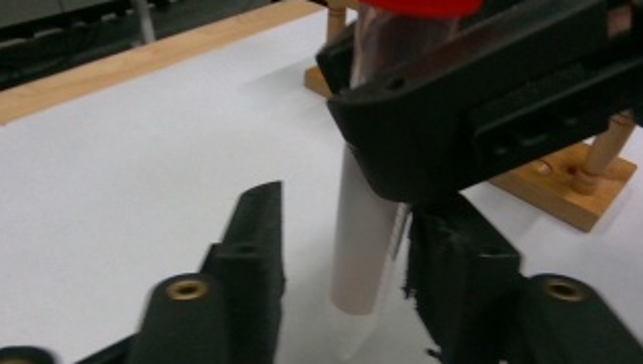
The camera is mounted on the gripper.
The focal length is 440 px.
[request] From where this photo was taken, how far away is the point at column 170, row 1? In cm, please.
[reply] 220.6 centimeters
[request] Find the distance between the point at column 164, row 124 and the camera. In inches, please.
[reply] 13.0 inches
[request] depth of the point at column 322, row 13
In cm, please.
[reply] 51.3 centimeters
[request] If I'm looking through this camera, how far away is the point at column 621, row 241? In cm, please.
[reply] 25.7 centimeters
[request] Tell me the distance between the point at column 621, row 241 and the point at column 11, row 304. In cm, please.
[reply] 33.2 centimeters
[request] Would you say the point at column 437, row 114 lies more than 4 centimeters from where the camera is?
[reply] Yes
